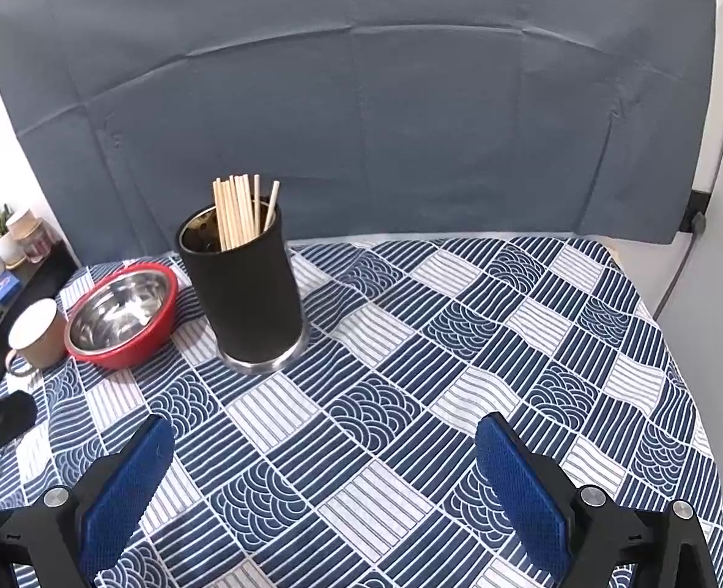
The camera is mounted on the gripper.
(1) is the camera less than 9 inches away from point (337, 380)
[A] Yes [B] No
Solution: [B]
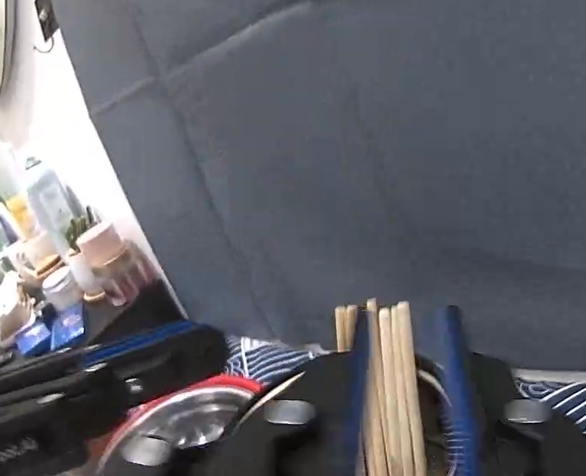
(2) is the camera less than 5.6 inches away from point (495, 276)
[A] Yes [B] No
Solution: [B]
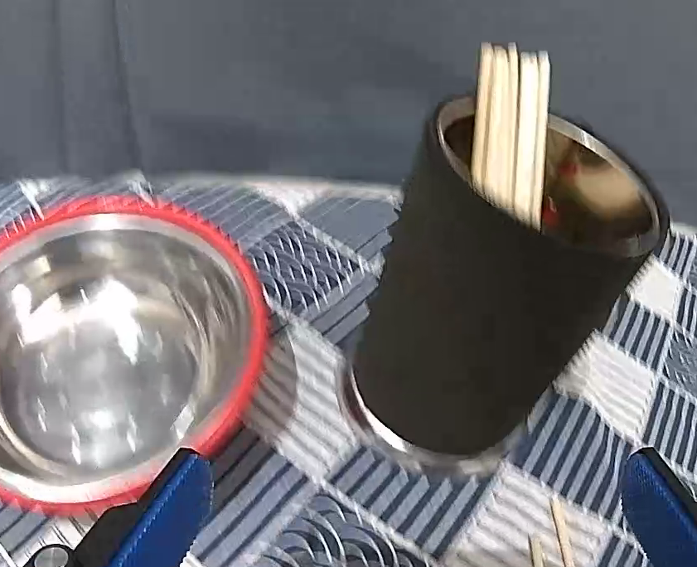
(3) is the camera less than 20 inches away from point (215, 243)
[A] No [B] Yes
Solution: [B]
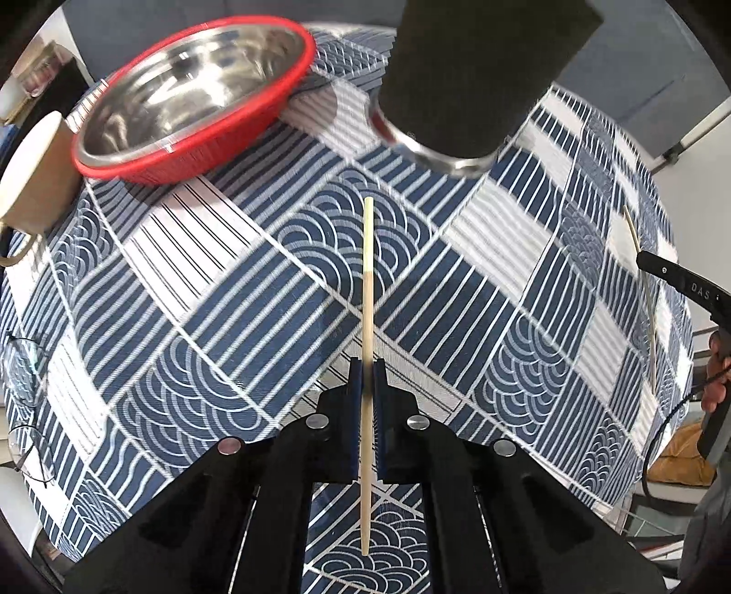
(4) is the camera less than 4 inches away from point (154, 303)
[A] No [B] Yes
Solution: [A]
